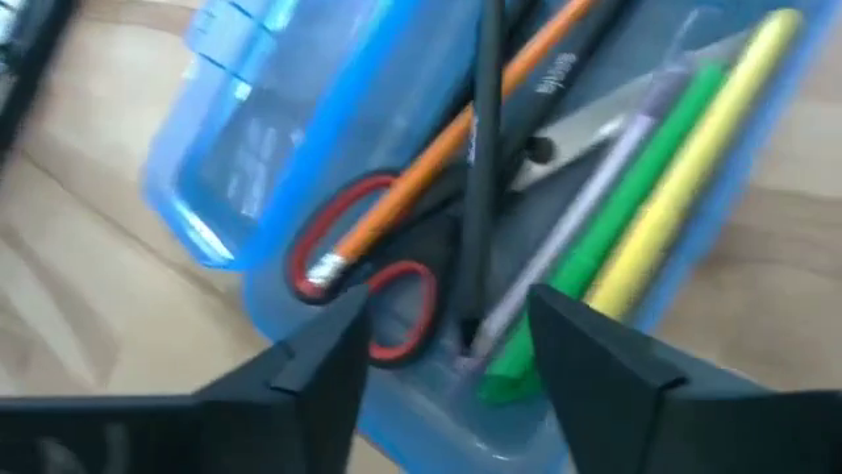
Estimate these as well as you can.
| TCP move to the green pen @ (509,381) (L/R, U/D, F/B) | 2.0 centimetres to the right / 4.1 centimetres down / 2.2 centimetres forward |
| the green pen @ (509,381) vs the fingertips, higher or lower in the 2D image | lower |
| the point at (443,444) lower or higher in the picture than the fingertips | lower |
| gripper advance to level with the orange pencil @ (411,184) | 6.4 centimetres |
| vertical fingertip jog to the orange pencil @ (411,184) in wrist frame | 1.6 centimetres up |
